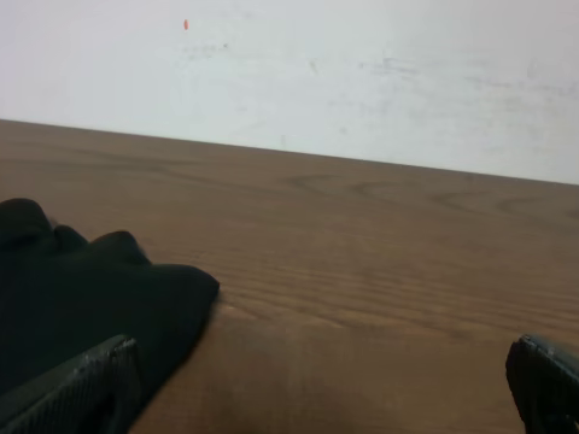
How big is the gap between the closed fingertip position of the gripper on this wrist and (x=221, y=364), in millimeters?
210

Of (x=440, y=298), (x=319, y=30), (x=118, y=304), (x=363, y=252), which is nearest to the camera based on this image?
(x=118, y=304)

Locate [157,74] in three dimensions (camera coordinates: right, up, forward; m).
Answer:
(-0.187, 0.205, 0.580)

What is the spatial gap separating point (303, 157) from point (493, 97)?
0.29m

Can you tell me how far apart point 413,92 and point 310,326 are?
37.7 cm

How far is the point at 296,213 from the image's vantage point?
1.507 feet

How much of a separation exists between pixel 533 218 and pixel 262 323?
15.35 inches

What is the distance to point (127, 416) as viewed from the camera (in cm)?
9.4

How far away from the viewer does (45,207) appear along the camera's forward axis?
17.45 inches

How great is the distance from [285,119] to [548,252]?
0.39m

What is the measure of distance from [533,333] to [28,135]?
68.4 cm

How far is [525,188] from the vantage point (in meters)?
0.56

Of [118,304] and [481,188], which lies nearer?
[118,304]

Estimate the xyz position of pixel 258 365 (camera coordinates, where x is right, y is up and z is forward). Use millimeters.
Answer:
(-21, -107, 284)

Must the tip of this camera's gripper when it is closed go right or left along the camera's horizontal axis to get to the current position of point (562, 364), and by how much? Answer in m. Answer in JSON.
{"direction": "right", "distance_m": 0.046}

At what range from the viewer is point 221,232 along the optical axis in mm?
421

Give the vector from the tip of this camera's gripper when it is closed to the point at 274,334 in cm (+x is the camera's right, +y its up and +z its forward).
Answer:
(-2.0, -5.8, 21.4)

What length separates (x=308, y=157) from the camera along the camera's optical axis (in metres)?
0.60

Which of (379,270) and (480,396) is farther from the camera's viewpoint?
(379,270)

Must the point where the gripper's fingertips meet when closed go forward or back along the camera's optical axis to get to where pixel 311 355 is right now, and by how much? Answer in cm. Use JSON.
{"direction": "forward", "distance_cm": 19.8}

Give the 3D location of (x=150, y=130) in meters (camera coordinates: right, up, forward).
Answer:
(-0.214, 0.134, 0.630)

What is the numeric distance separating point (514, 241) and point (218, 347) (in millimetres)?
354

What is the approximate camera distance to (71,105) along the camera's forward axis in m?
0.63

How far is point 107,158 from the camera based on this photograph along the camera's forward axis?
55.1cm

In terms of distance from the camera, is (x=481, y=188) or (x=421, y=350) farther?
(x=481, y=188)

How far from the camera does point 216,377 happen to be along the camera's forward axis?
0.28 m

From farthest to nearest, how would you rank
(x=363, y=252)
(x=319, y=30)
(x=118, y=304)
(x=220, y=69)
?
(x=220, y=69) > (x=319, y=30) > (x=363, y=252) > (x=118, y=304)
